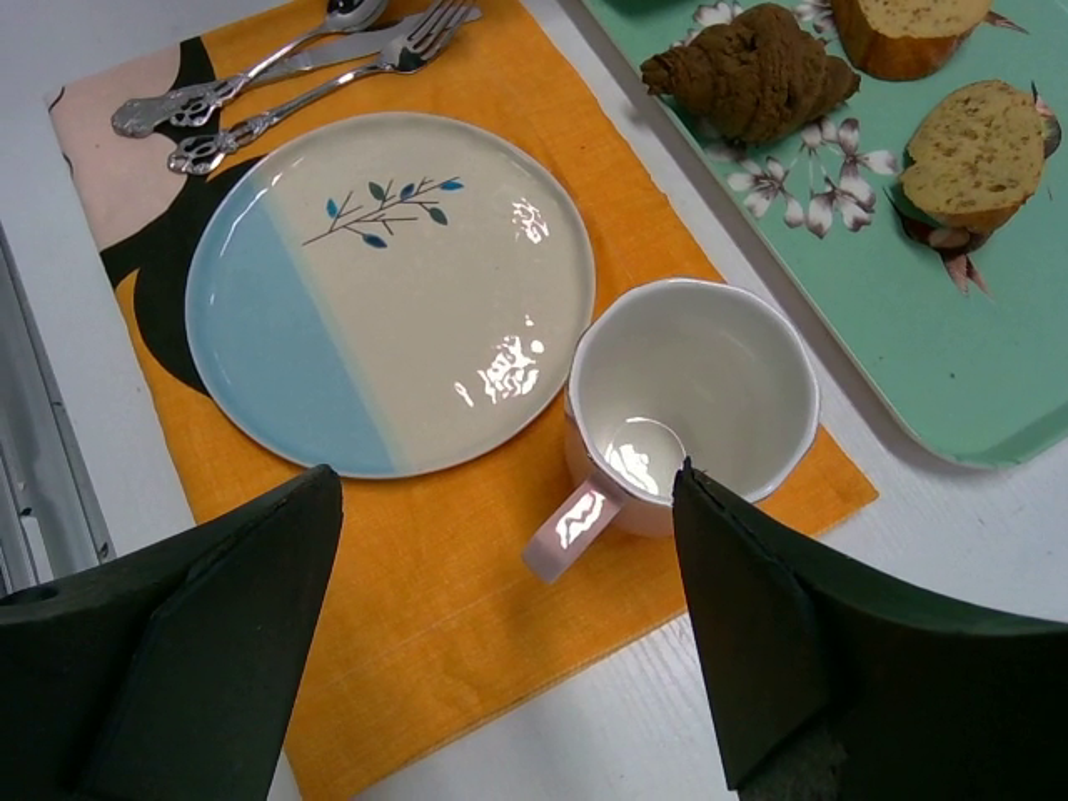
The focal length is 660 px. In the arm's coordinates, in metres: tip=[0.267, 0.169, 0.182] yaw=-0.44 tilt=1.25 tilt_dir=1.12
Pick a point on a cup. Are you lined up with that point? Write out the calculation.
Cup: at (693, 394)
Spot straight below the gripper: (509, 567)
Gap right in the picture ~ 0.075 m
Gap up in the picture ~ 0.065 m
Picture right, in the arm's axes = (cos(yaw), sin(yaw)) = (cos(-0.44), sin(-0.44)) = (0.905, -0.426)
Picture up, in the arm's axes = (-sin(yaw), cos(yaw)) = (0.426, 0.905)
Move = gap right * picture right + gap up * picture up = 0.075 * (0.905, -0.426) + 0.065 * (0.426, 0.905) = (0.096, 0.027) m
Goal = tip + move = (0.267, 0.169) + (0.096, 0.027) = (0.363, 0.196) m
Length of the move = sqrt(0.096**2 + 0.027**2) = 0.100 m
Lined up (within 0.02 m)? 0.100 >= 0.02, so no
